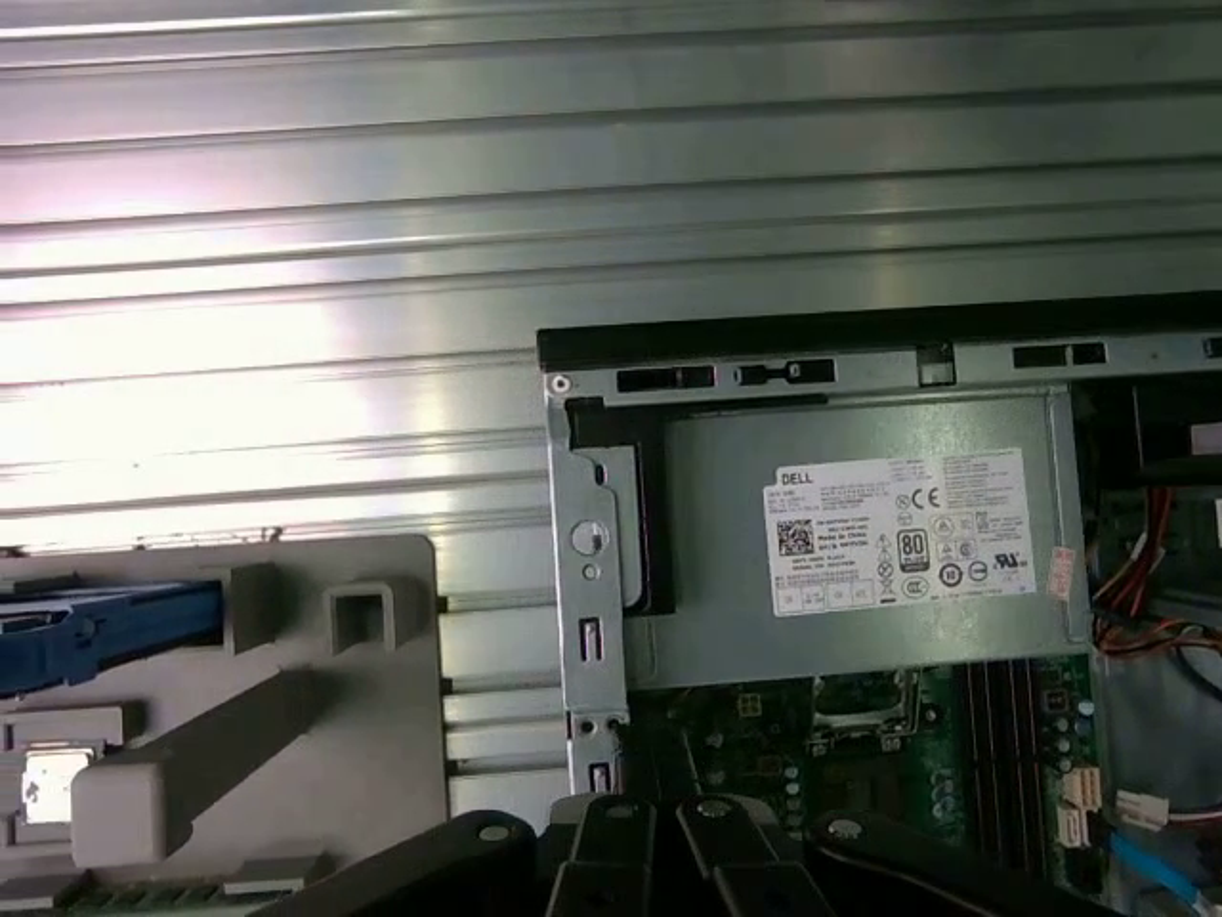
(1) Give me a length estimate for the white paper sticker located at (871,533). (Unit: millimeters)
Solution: 77 millimeters.
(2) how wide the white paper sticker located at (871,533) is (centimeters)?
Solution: 4 centimeters.
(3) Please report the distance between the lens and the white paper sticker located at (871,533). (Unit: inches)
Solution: 9 inches.
